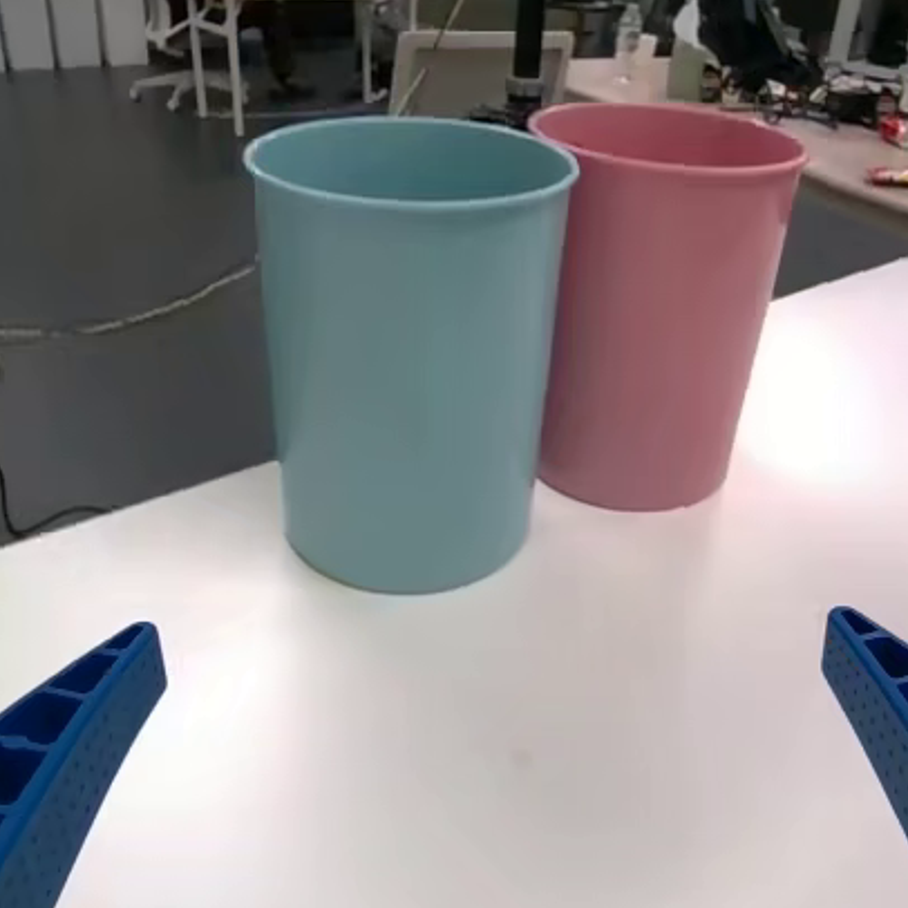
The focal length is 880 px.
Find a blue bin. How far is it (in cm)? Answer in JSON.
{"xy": [410, 311], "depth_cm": 39.4}
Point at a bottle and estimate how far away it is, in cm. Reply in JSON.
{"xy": [629, 27], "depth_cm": 253.1}
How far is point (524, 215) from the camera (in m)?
0.39
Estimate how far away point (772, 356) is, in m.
0.77
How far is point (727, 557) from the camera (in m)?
0.53
